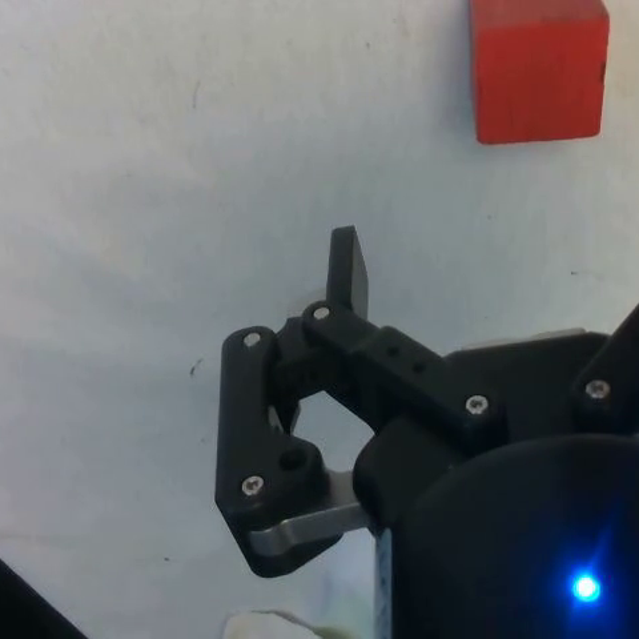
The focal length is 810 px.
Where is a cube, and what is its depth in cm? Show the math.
Position in the image: (538, 49)
Endpoints: (473, 71), (605, 71)
Size in pixels = 605 − 473 = 132 px
Real size ≈ 4.9 cm
Distance = focal length × real size ÷ size in pixels = 810 × 4.9 ÷ 132 = 30.1 cm
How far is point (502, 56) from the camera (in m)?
0.30
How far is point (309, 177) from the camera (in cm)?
39.6
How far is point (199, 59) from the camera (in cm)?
35.7
